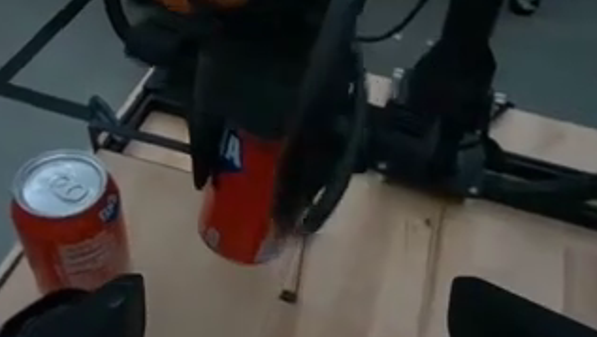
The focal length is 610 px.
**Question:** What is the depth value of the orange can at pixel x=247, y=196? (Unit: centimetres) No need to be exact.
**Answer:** 38 cm.

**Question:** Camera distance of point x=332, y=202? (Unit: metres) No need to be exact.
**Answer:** 0.37 m.

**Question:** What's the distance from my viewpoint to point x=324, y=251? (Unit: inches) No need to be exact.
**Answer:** 26 in.

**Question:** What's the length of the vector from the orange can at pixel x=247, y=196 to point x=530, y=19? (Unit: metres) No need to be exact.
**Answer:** 2.63 m.

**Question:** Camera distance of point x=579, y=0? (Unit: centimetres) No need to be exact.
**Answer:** 288 cm.

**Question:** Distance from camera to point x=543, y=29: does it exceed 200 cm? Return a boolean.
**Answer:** True

